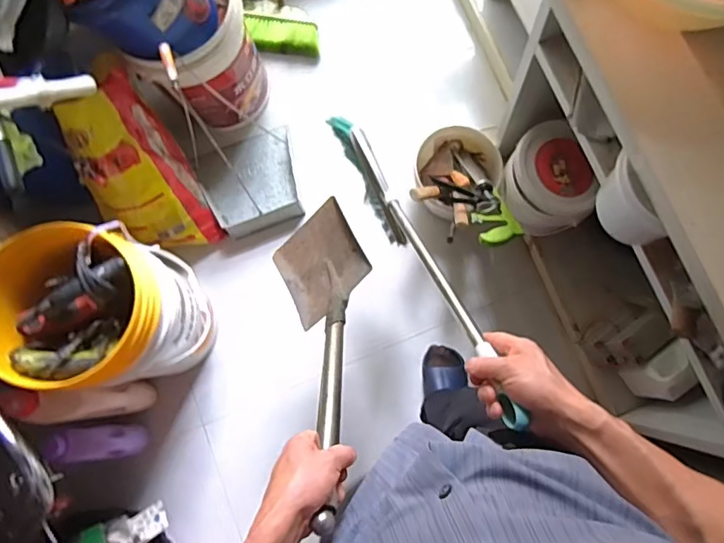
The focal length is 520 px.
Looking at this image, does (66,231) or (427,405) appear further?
(427,405)

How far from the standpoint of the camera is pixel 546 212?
1160 millimetres

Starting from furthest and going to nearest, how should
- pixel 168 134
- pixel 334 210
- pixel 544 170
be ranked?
pixel 168 134
pixel 544 170
pixel 334 210

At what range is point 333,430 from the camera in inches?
24.05

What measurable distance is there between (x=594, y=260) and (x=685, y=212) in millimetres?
686

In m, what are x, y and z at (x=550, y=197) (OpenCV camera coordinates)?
(0.434, -0.169, 1.141)

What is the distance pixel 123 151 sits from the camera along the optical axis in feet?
4.129

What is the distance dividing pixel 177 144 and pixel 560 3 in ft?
3.464

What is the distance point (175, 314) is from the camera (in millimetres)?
1214

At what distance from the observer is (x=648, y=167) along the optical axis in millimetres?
636

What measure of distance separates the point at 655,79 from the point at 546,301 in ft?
2.609

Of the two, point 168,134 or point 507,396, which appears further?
point 168,134

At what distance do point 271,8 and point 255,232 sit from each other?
2.237 ft

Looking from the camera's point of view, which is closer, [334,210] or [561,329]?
[334,210]

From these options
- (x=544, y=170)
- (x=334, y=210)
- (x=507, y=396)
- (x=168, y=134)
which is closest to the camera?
(x=507, y=396)

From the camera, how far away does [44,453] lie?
3.903 feet

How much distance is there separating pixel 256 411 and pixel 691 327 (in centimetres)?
113.8

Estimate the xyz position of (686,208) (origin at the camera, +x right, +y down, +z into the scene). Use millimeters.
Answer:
(412, -79, 610)

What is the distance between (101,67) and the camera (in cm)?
135.0

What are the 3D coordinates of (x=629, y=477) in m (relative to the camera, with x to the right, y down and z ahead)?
(0.241, 0.185, 0.439)

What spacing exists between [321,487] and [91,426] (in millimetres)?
962

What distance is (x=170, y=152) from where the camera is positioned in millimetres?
1413

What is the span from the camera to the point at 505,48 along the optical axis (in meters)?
1.481
